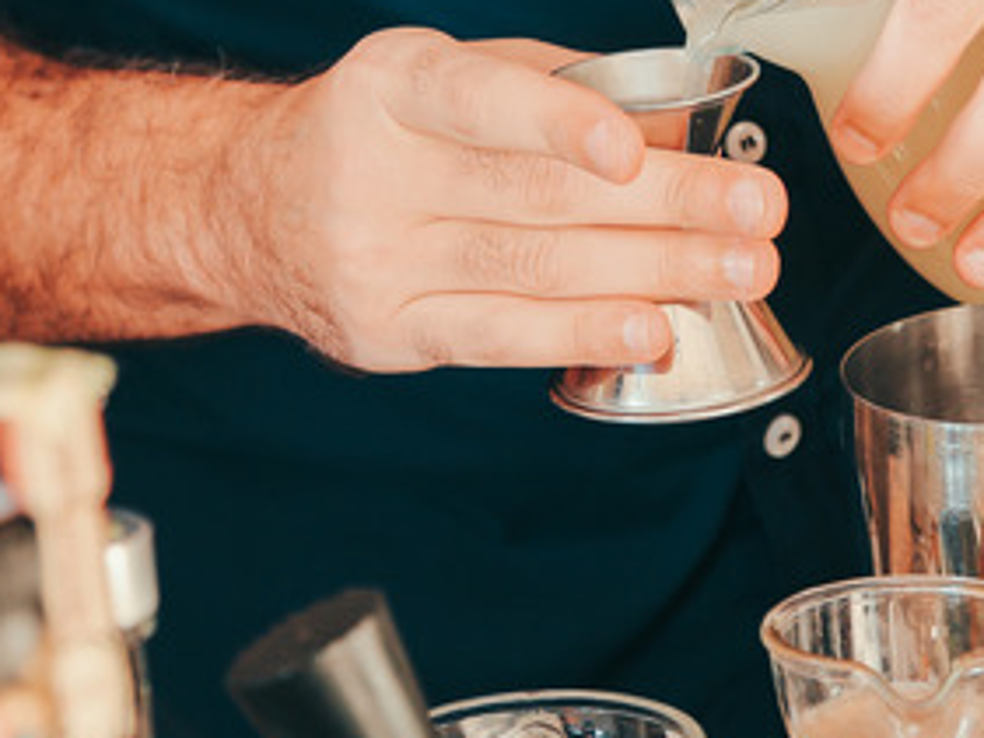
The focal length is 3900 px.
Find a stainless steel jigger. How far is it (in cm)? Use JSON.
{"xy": [709, 327], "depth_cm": 88.4}
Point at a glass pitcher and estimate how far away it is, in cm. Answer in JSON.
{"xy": [824, 15], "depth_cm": 88.2}
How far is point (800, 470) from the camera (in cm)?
114.9
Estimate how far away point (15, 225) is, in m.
1.04
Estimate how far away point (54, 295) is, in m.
1.05
